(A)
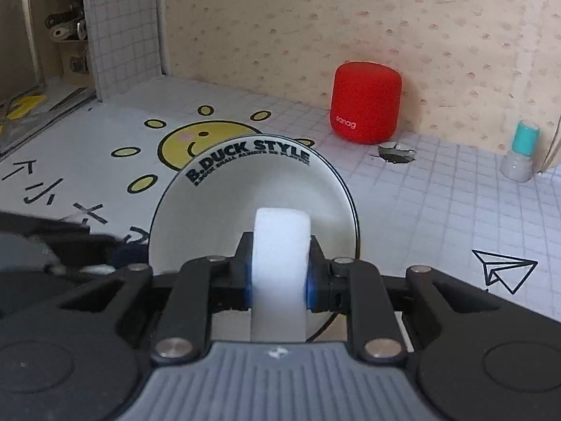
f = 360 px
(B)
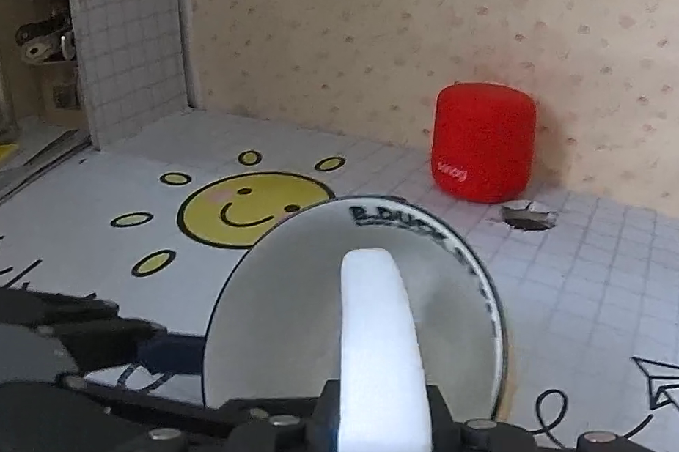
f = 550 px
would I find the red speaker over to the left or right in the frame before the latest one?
Right.
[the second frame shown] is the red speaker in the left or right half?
Right.
